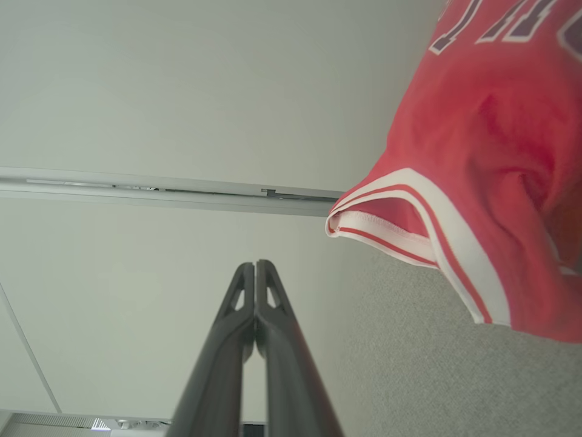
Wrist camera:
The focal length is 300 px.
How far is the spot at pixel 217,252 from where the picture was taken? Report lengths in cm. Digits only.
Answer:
79.4
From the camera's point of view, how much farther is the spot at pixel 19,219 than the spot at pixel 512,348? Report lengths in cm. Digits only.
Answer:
51.1
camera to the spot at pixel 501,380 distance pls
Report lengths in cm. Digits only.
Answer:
19.5
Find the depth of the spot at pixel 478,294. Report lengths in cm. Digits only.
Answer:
13.5
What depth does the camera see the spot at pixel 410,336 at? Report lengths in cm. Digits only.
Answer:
29.4
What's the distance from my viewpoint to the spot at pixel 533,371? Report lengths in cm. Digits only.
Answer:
17.7
